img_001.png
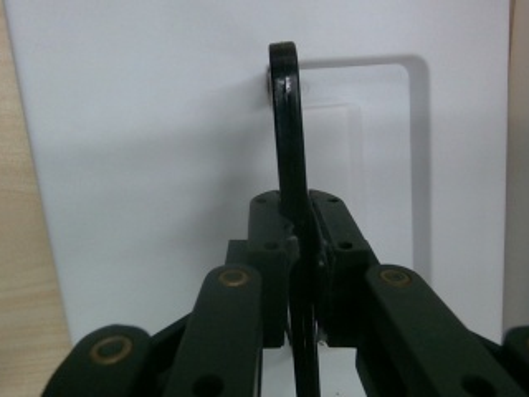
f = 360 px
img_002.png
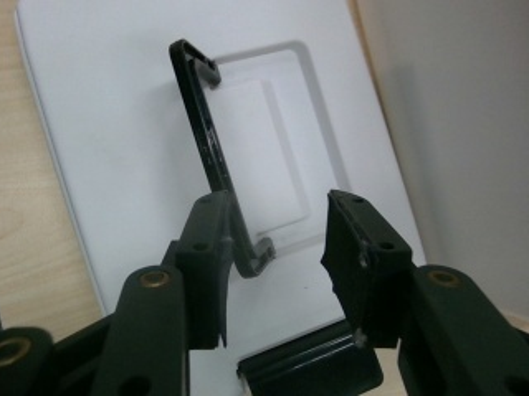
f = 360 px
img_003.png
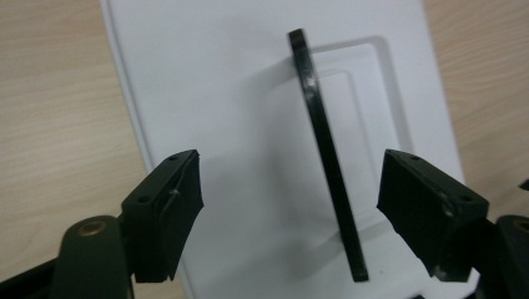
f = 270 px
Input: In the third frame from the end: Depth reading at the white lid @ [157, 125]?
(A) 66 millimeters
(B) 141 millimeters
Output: (B)
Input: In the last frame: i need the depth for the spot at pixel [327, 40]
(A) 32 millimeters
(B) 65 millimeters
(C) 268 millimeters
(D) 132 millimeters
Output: (C)
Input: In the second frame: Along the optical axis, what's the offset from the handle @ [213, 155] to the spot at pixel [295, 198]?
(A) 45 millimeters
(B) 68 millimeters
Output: (A)
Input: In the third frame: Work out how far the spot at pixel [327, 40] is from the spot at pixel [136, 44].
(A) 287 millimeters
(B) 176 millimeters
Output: (B)
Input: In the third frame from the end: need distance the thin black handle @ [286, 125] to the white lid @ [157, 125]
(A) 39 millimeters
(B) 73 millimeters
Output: (B)
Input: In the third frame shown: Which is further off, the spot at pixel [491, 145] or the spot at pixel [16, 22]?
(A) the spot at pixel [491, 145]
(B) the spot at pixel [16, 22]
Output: (A)
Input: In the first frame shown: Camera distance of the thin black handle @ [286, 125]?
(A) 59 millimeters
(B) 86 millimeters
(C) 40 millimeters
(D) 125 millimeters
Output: (B)
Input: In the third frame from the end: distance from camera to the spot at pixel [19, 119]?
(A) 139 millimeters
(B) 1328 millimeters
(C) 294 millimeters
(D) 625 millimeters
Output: (A)
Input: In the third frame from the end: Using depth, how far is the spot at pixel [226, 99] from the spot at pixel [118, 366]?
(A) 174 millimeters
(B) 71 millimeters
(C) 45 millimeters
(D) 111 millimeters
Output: (D)
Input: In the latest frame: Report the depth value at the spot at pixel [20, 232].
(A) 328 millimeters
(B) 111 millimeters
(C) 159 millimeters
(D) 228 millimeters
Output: (D)
